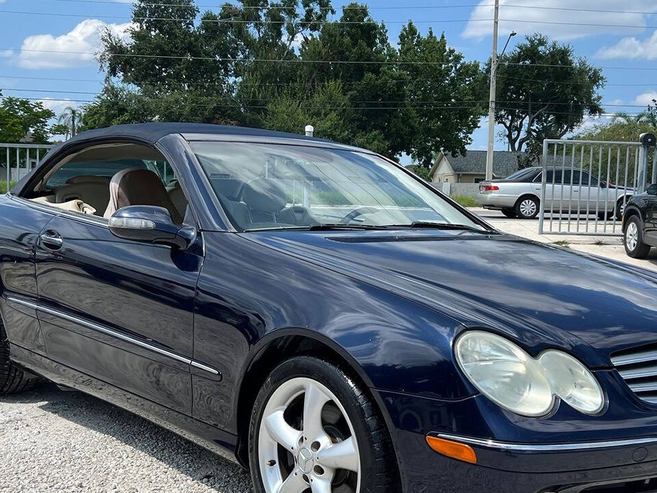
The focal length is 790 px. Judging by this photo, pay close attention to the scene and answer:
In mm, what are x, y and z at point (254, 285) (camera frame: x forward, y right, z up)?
(2768, -261, -139)

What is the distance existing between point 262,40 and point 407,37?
12.9m

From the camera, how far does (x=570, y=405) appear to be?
2165 mm

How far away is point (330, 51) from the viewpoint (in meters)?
60.7

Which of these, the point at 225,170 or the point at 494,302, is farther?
the point at 225,170

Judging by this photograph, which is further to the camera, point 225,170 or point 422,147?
point 422,147

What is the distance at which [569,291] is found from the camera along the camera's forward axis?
2.66 metres

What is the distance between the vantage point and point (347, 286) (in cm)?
255

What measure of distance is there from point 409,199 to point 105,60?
2280 inches

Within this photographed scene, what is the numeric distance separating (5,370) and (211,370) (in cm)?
197

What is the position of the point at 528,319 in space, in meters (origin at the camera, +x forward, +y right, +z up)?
(2.37, 0.61, -0.22)

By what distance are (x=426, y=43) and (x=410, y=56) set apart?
1.93 meters

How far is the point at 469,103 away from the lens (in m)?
67.3

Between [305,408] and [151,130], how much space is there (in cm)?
184

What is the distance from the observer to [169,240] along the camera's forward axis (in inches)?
122

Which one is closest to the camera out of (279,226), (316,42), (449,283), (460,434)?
(460,434)

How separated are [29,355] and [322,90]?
183ft

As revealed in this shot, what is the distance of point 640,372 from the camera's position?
2326 millimetres

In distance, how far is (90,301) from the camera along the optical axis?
138 inches

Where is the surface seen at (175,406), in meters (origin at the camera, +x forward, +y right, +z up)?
(3.09, -0.60, -0.63)

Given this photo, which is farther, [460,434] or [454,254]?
[454,254]

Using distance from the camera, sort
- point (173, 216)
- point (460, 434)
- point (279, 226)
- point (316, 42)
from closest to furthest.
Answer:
point (460, 434) < point (279, 226) < point (173, 216) < point (316, 42)

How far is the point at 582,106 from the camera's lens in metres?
70.1
